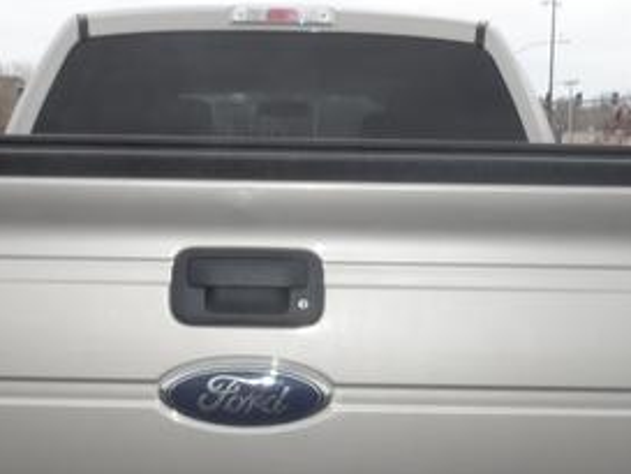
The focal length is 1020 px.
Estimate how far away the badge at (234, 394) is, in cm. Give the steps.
Opposite edges: (158, 394), (332, 394)
Real size ≈ 25.1 cm
Size in pixels = 332 - 158 = 174 px
Distance from the camera = focal length · real size / size in pixels = 1020 · 25.1 / 174 = 147.1 cm
